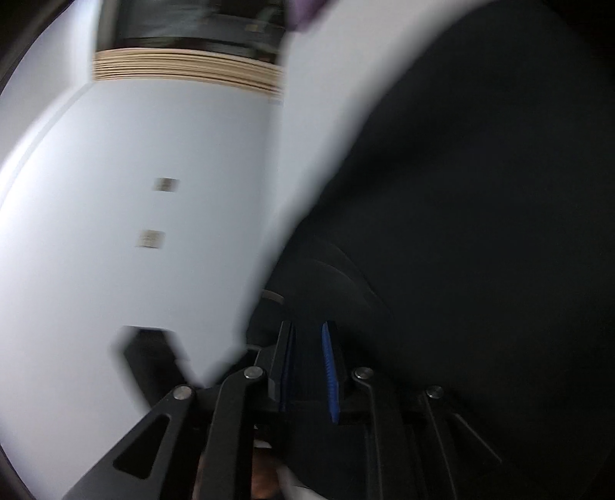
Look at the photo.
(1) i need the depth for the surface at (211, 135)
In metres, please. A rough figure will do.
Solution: 1.30 metres.
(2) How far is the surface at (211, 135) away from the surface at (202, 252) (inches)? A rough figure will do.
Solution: 32 inches.
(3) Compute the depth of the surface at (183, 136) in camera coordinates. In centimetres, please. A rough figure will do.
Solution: 119 centimetres.
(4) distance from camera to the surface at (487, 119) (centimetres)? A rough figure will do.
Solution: 8 centimetres.
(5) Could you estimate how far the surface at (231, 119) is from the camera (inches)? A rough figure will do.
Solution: 56 inches.
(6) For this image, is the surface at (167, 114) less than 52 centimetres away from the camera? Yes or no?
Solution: No.
